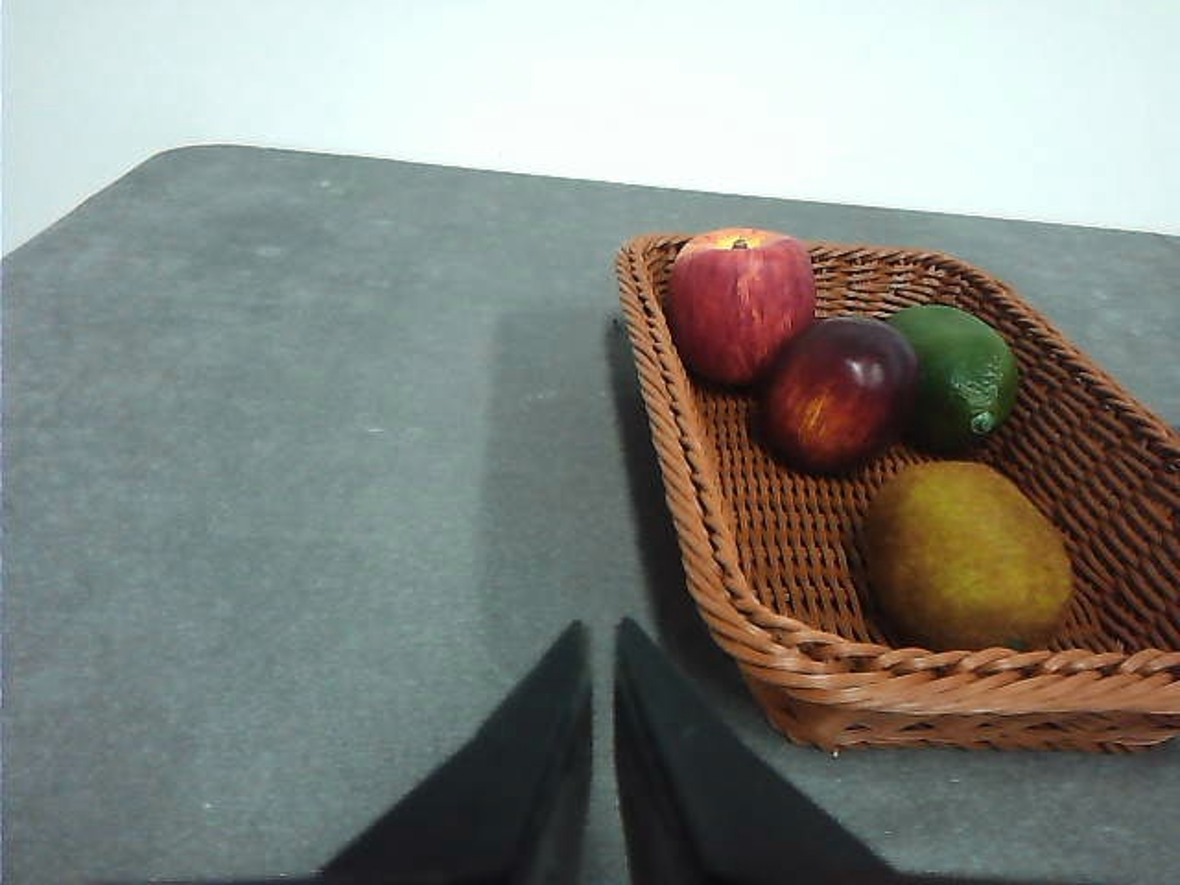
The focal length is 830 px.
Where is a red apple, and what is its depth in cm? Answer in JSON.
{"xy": [738, 301], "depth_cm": 36.4}
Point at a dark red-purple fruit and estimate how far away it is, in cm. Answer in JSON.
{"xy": [839, 388], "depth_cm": 32.4}
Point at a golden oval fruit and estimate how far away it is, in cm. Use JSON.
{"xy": [963, 555], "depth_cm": 25.1}
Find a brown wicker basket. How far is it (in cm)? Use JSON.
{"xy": [738, 574], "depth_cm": 21.5}
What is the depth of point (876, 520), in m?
0.282
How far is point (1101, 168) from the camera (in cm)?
72.6
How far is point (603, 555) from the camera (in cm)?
30.9
